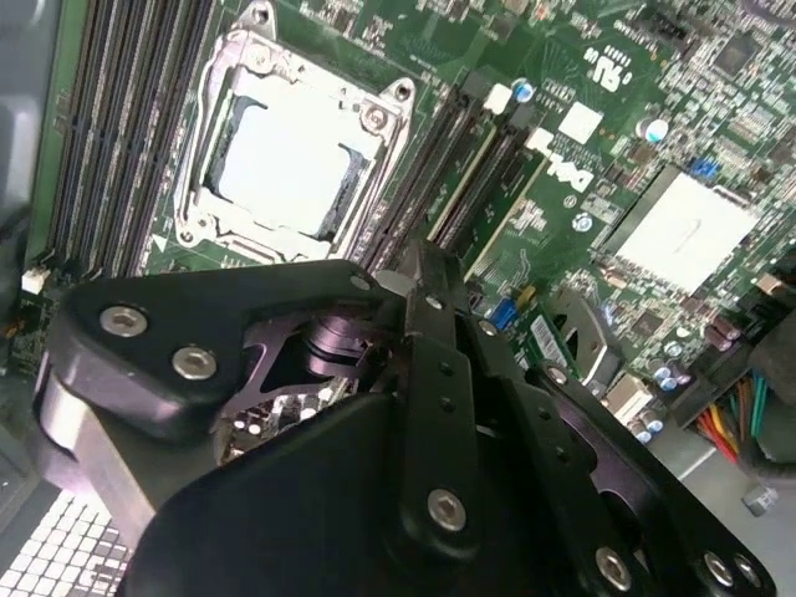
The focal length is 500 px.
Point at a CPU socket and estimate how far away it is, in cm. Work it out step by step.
Position in the image: (294, 152)
Edges: (197, 117), (396, 163)
Size in pixels = √((396 - 197)² + (163 - 117)²) = 204 px
True size ≈ 7.7 cm
Depth = focal length · true size / size in pixels = 500 · 7.7 / 204 = 18.9 cm
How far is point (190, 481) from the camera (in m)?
0.07
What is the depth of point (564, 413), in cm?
11.6
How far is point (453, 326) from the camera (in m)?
0.12
